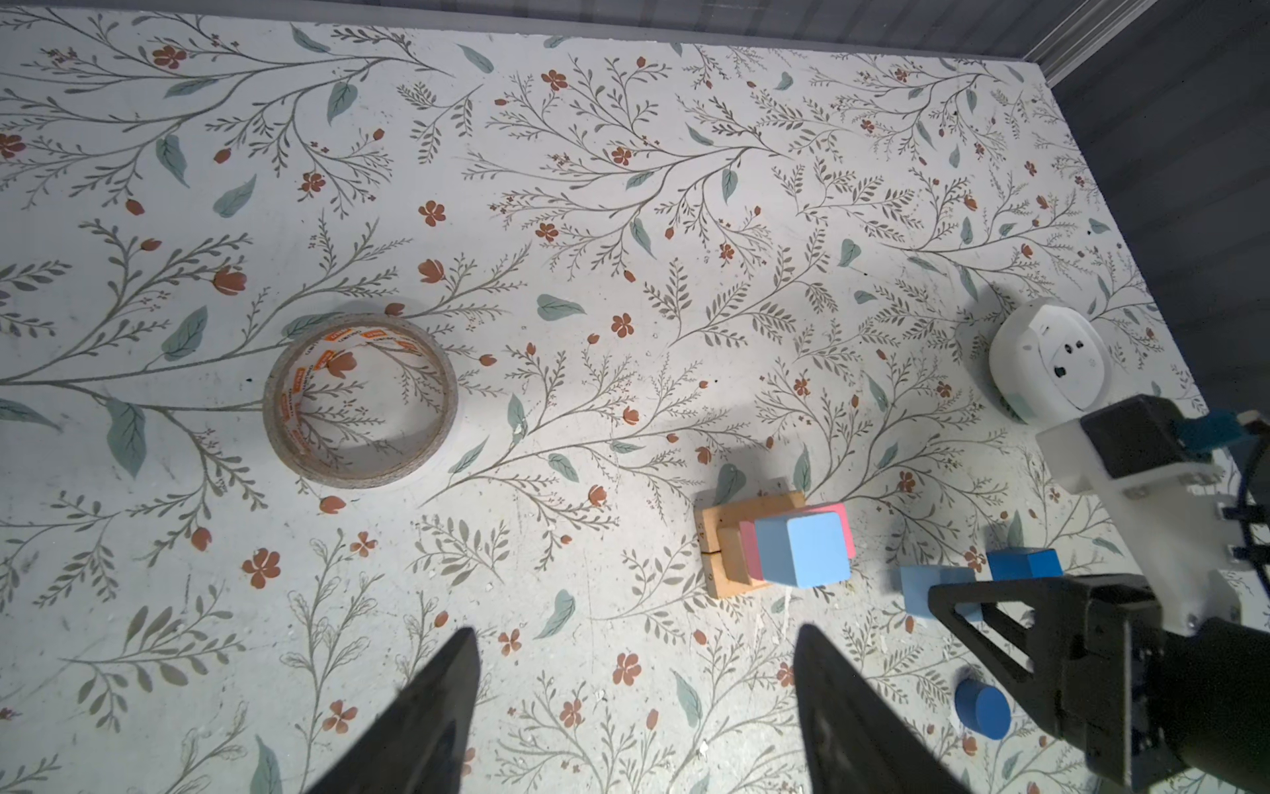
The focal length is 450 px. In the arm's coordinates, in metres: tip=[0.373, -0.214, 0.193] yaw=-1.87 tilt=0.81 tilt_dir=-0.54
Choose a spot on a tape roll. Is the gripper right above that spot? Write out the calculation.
Tape roll: at (364, 384)
Going straight down, the gripper lands at: (555, 591)
Offset right in the picture ≈ -0.116 m
Offset up in the picture ≈ 0.108 m
Picture right, in the arm's axes = (cos(yaw), sin(yaw)) = (cos(-1.87), sin(-1.87)) = (-0.295, -0.956)
Picture up, in the arm's axes = (-sin(yaw), cos(yaw)) = (0.956, -0.295)
Move = offset right · picture right + offset up · picture up = -0.116 · (-0.295, -0.956) + 0.108 · (0.956, -0.295) = (0.137, 0.079) m
New position = tip + move = (0.373, -0.214) + (0.137, 0.079) = (0.510, -0.135) m
Distance to move = √(0.137² + 0.079²) = 0.158 m
Lined up (within 0.02 m)? 0.158 ≥ 0.02, so no
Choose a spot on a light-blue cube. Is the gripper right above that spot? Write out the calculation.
Light-blue cube: at (804, 558)
Going straight down, the gripper lands at: (555, 591)
Offset right in the picture ≈ 0.106 m
Offset up in the picture ≈ 0.017 m
Picture right, in the arm's axes = (cos(yaw), sin(yaw)) = (cos(-1.87), sin(-1.87)) = (-0.295, -0.956)
Picture up, in the arm's axes = (-sin(yaw), cos(yaw)) = (0.956, -0.295)
Move = offset right · picture right + offset up · picture up = 0.106 · (-0.295, -0.956) + 0.017 · (0.956, -0.295) = (-0.015, -0.106) m
New position = tip + move = (0.373, -0.214) + (-0.015, -0.106) = (0.358, -0.320) m
Distance to move = √((-0.015)² + (-0.106)²) = 0.107 m
Lined up (within 0.02 m)? 0.107 ≥ 0.02, so no
